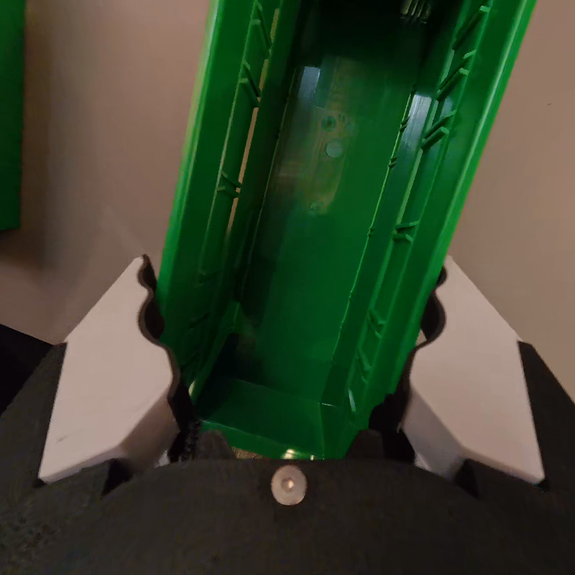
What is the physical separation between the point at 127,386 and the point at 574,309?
0.350 m

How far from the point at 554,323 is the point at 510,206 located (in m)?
0.116

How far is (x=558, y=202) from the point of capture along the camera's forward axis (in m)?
0.246

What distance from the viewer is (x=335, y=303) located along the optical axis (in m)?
0.207

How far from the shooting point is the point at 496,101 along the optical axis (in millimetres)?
98

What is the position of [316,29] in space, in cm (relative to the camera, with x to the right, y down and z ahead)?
(1.7, -15.7, 17.6)

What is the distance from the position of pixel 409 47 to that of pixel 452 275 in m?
0.153

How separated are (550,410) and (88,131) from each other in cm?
36.8

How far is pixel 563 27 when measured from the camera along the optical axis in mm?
217

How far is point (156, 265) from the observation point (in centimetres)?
30.4

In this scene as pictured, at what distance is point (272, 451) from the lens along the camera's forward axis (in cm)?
18.3

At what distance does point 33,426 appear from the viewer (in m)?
0.063

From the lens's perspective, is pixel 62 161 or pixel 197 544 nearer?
pixel 197 544

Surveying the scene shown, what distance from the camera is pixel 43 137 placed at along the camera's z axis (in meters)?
0.287

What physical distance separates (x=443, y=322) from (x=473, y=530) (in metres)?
0.054

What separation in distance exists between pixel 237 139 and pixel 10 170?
0.282 m

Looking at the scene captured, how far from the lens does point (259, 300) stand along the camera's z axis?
0.213 metres

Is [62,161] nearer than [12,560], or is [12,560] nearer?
[12,560]

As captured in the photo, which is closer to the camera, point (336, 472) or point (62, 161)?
point (336, 472)

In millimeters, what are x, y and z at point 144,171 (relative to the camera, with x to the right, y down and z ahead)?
(-135, -110, 283)

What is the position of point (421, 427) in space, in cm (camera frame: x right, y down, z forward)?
(3.0, 3.1, 6.9)
